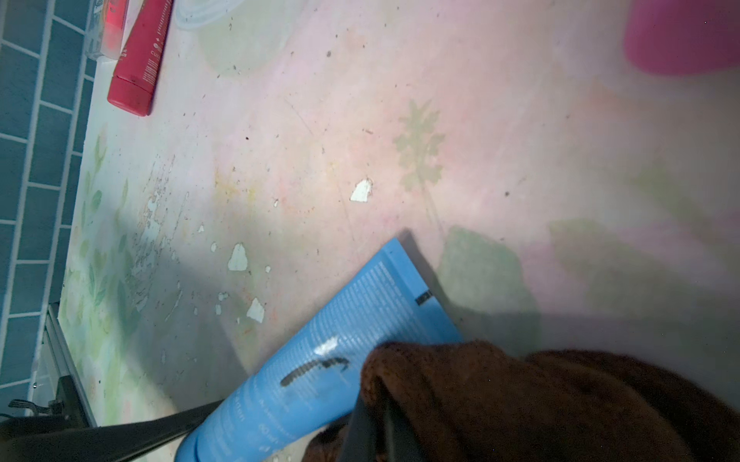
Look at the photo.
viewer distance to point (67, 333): 39.8 centimetres.
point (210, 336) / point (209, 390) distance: 3.3 centimetres.
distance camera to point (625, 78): 7.5 centimetres.
